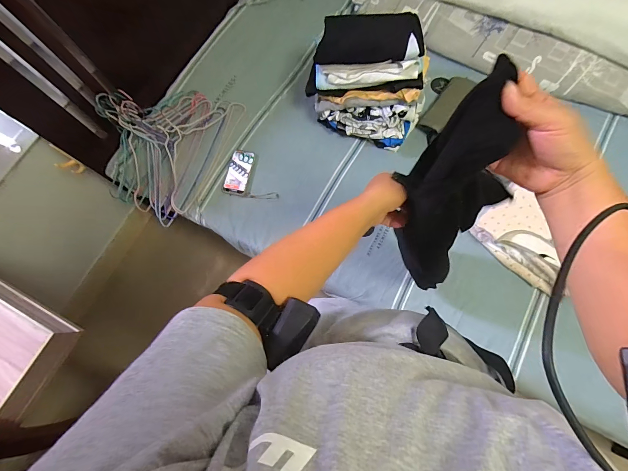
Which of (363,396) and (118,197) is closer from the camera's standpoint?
(363,396)

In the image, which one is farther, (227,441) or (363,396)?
(363,396)

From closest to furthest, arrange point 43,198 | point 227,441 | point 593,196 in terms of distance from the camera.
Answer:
point 227,441 < point 593,196 < point 43,198

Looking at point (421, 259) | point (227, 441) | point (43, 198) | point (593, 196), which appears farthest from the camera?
point (43, 198)

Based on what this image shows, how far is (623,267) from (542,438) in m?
0.173

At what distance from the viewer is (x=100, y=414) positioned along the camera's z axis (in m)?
0.172

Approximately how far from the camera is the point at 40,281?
106.3 cm

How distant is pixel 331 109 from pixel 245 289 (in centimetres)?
75.1

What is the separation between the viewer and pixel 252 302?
0.961 ft

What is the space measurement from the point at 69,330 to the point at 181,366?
602 millimetres

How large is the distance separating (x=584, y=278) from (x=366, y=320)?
21.9 cm

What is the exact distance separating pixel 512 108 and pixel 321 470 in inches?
12.14

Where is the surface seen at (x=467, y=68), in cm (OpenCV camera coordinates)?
(52.0, -56.4, 100.2)

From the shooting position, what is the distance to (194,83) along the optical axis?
1.000m

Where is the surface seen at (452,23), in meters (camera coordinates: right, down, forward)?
(0.451, -0.691, 0.964)

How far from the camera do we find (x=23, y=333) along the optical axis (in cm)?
55.5

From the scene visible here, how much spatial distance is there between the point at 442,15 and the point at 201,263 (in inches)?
59.97

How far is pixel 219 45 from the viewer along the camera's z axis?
3.345 feet

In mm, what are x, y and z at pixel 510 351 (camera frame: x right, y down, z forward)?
(533, 313, 802)

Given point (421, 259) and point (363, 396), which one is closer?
point (363, 396)

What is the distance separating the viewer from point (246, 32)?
1.052 metres

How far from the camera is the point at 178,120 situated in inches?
35.84

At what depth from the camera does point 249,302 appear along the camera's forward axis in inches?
11.51
